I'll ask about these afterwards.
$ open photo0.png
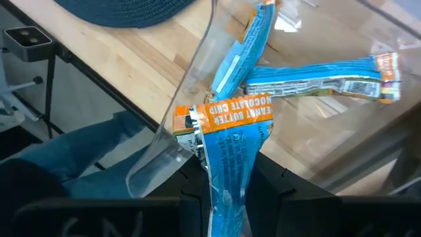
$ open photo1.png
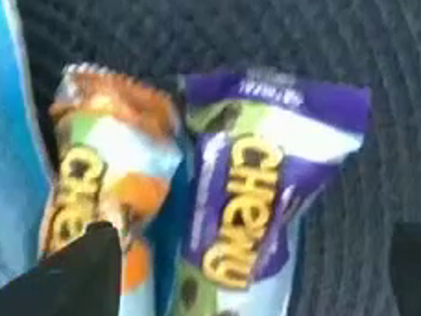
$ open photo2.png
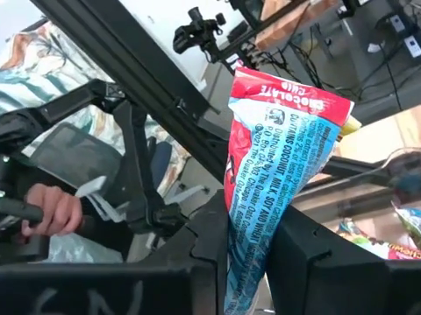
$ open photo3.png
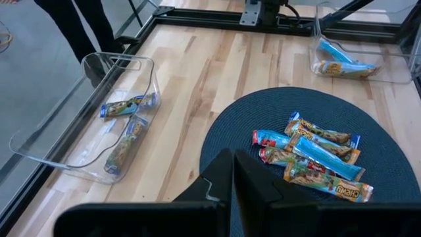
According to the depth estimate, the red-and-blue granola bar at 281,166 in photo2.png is 0.078 m from the camera.
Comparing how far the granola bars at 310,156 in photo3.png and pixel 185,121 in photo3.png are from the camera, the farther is pixel 185,121 in photo3.png.
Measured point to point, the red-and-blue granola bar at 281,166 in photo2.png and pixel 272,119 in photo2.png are 0.013 m apart.
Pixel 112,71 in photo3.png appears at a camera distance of 0.564 m.
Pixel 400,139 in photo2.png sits 0.461 m from the camera.
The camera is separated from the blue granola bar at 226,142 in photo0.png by 0.079 m.
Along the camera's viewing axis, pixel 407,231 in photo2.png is 0.354 m out.
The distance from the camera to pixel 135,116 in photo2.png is 0.592 m.
